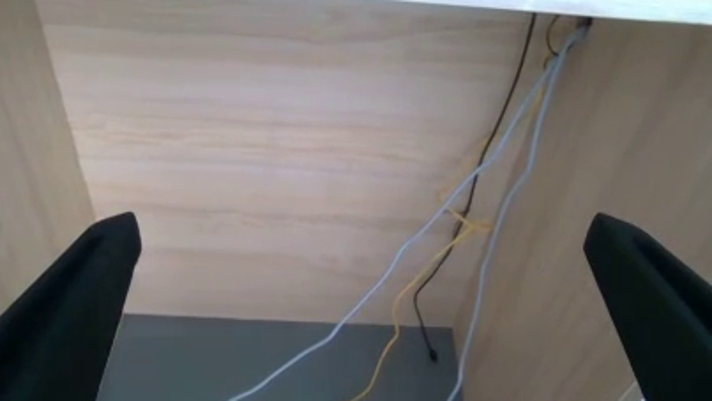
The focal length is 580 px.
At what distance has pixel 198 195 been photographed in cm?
111.2

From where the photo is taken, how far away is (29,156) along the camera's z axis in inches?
33.66

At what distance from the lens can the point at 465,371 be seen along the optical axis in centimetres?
125.8

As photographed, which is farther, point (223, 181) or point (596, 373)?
point (223, 181)

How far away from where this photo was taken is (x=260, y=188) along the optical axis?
1104 millimetres

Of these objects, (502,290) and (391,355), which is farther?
(391,355)

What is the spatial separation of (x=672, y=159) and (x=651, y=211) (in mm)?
61

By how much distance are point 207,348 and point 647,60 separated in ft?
3.29

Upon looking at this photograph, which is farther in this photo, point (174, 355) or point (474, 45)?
point (174, 355)

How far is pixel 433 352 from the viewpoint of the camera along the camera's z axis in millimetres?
1327

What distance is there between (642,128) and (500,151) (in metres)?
0.34

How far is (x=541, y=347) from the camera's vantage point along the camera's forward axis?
91.9cm

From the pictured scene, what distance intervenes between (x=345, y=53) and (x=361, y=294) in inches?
22.60

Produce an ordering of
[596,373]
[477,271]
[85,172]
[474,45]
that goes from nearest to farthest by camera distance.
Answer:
[596,373]
[474,45]
[85,172]
[477,271]

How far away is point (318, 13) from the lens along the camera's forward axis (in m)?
0.89

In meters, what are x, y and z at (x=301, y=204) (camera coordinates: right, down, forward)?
(-0.105, 0.008, 1.130)

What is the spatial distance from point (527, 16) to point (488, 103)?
14.7 centimetres

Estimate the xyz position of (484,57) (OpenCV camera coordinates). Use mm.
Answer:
(197, -217, 941)

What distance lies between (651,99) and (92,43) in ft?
2.55

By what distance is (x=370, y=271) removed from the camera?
1260 millimetres

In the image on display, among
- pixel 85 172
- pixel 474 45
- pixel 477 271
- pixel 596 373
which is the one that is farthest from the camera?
pixel 477 271

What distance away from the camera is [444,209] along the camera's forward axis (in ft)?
3.74

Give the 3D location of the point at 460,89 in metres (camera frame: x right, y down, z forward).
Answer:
(0.166, -0.176, 0.975)
